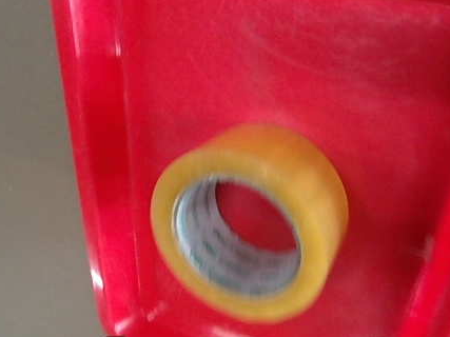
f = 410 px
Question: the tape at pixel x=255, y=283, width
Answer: Probably around 0.108 m.

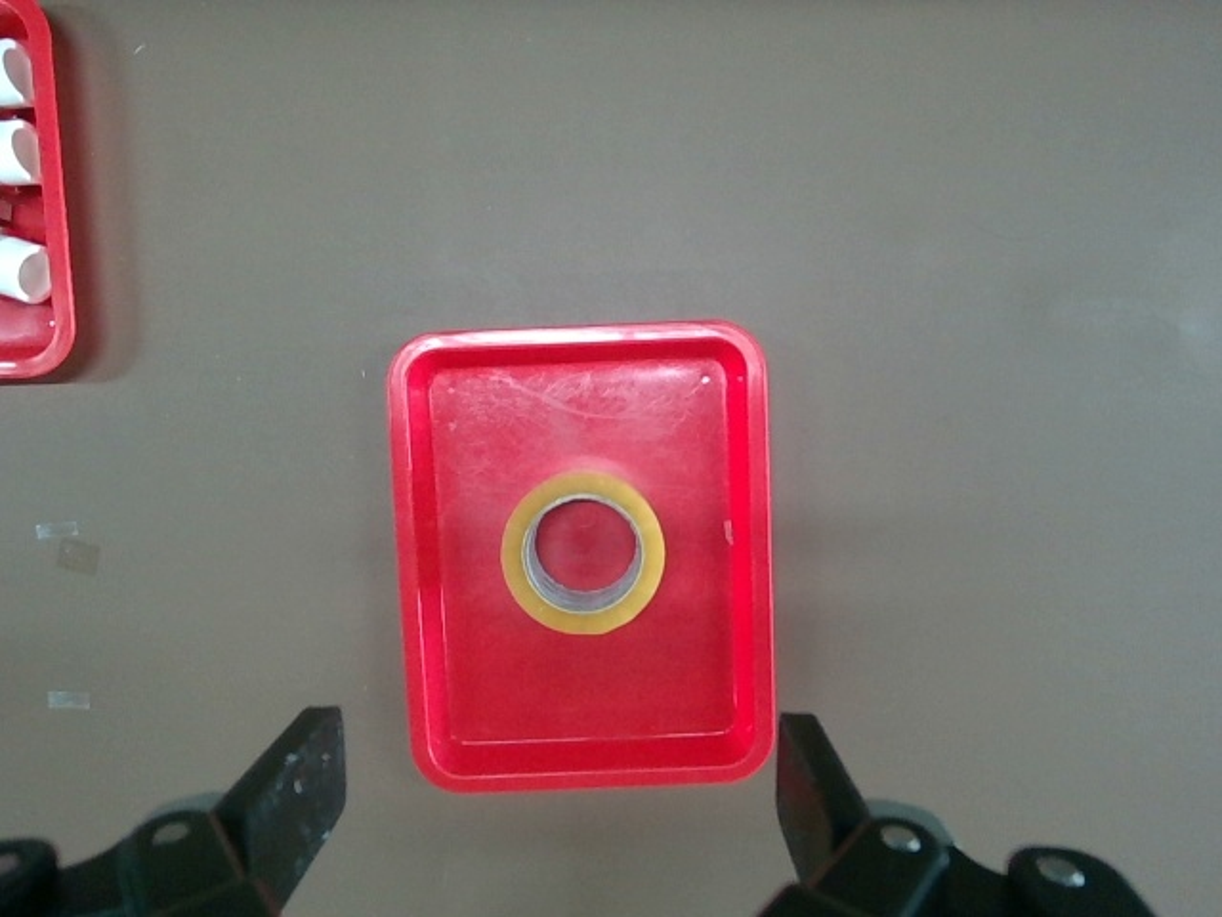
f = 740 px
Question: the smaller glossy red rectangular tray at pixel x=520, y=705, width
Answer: Probably around 0.263 m.

